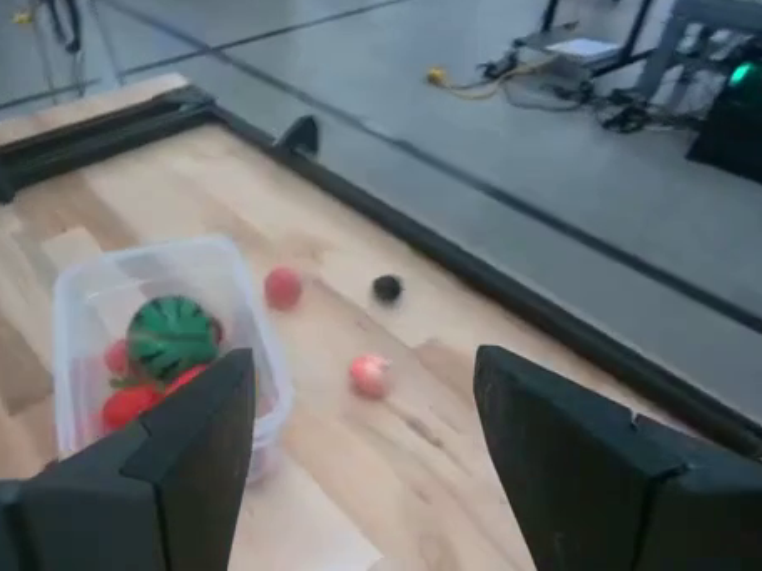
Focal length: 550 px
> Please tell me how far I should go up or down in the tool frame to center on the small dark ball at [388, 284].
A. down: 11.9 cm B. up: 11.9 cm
A. down: 11.9 cm
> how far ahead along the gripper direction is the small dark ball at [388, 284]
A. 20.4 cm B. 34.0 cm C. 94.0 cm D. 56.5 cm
B. 34.0 cm
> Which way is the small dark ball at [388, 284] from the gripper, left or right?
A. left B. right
B. right
